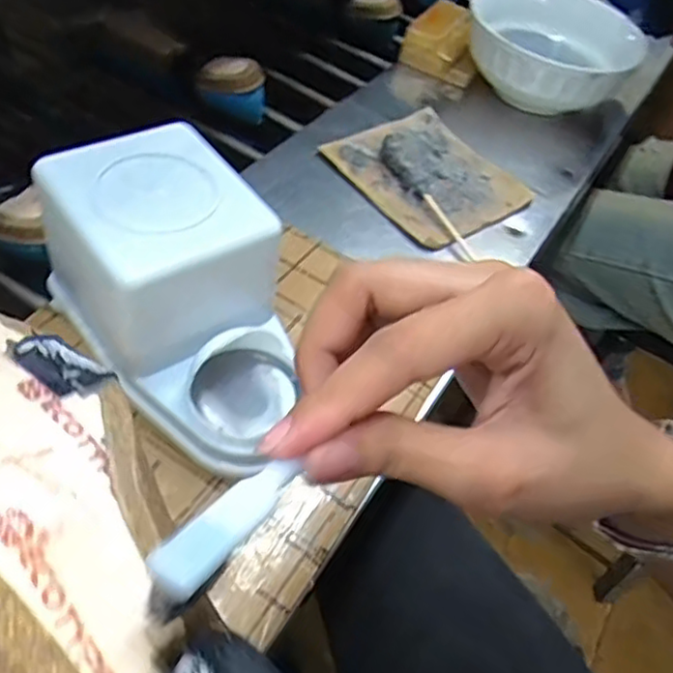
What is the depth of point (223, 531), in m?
0.16
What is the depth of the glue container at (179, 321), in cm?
37.8
